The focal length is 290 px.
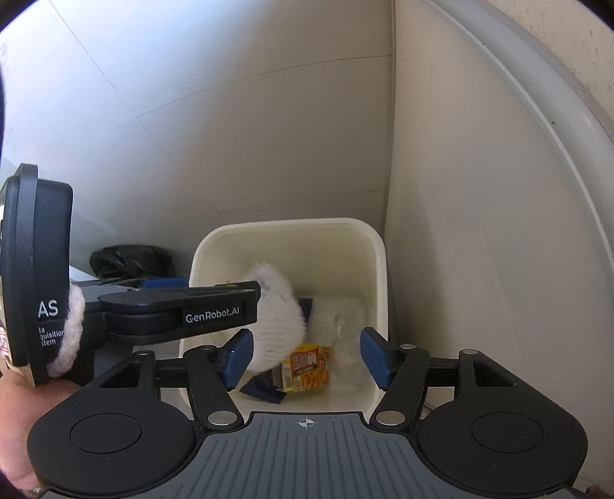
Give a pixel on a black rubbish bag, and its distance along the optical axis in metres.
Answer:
(129, 261), 0.618 metres

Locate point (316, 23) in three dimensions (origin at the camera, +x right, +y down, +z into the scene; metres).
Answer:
(0.005, -0.238, 0.212)

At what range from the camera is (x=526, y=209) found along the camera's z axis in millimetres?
95

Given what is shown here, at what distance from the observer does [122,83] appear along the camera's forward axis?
23.6 centimetres

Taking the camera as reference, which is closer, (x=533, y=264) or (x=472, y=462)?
(x=472, y=462)

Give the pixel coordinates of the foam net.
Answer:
(276, 319)

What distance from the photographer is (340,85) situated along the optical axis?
28.7cm

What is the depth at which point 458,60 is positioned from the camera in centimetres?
11.8

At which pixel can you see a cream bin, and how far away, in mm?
(368,250), 283 mm

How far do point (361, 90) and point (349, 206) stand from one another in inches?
10.17

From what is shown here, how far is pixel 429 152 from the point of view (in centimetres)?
23.4

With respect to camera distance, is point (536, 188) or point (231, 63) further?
point (231, 63)

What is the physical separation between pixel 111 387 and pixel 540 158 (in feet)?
0.525

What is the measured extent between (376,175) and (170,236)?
46.0cm

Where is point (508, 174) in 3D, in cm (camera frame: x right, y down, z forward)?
(9.1, -4.1, 10.5)

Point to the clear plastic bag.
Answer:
(344, 338)

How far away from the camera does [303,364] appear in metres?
0.386

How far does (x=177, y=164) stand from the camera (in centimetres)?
38.9

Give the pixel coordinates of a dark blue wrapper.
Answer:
[263,390]

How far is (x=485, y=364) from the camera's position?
0.073 m

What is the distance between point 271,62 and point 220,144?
0.148 meters

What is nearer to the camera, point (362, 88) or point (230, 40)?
point (230, 40)

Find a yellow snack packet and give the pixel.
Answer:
(307,367)
